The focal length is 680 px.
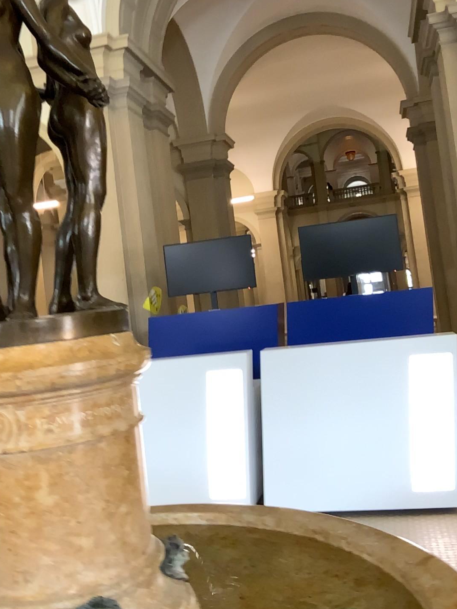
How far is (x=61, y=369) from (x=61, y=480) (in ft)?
0.80

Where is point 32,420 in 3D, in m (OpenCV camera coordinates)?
(-0.43, 0.25, 1.48)

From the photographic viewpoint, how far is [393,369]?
465 centimetres

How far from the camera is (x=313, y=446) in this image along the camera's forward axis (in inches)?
188

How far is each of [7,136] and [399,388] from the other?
145 inches

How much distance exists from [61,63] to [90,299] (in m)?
0.58

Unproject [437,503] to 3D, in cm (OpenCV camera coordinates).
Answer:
(138, 131, 465)

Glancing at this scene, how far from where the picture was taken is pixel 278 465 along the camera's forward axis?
484cm

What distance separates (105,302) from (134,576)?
25.2 inches

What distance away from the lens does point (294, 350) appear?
4.78 metres

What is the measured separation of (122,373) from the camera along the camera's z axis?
159cm

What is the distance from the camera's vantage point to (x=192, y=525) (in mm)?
2472

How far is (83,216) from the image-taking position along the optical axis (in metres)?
1.70

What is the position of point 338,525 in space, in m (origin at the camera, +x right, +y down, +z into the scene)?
(0.35, 0.70, 2.22)

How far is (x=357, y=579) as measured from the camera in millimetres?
1982

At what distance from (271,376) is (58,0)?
3.47m

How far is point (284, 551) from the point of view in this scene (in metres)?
2.22
